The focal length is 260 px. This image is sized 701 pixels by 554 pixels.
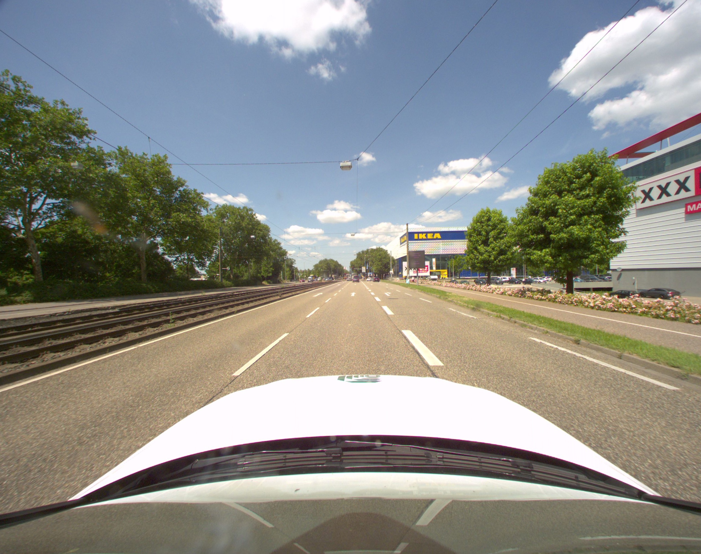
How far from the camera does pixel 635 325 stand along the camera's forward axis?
7.02 metres

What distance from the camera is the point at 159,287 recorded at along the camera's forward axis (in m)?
32.0

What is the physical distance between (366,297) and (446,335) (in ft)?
40.9

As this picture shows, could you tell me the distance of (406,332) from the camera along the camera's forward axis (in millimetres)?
7042

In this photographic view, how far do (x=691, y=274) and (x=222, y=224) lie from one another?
8250 cm

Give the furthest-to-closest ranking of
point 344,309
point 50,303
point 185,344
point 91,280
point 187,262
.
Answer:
point 187,262 → point 91,280 → point 50,303 → point 344,309 → point 185,344

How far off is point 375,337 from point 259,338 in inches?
115

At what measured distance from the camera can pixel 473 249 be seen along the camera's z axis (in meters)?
25.8

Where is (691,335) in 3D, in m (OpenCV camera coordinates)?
(7.50, 1.31, 5.86)

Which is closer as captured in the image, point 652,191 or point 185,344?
point 185,344

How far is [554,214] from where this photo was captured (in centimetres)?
1371

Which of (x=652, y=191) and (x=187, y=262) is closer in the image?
(x=187, y=262)

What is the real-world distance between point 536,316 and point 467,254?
19.7m

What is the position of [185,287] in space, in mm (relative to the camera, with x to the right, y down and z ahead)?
(-24171, 1664, 37327)

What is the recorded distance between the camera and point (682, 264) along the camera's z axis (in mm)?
45131

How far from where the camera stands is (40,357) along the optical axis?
5341mm

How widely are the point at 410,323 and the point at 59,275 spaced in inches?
1293

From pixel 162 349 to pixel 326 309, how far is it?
7.29 m

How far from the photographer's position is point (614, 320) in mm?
7797

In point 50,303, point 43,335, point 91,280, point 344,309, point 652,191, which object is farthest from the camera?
point 652,191

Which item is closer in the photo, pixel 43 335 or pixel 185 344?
pixel 185 344

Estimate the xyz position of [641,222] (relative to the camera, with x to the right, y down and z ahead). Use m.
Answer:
(56.27, -10.19, 51.53)

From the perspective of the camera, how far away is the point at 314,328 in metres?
7.84
